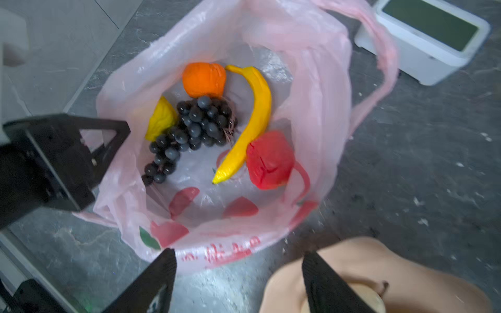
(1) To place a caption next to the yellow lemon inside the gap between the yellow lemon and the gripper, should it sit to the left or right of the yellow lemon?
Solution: right
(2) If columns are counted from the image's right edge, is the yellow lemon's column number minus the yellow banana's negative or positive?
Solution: positive
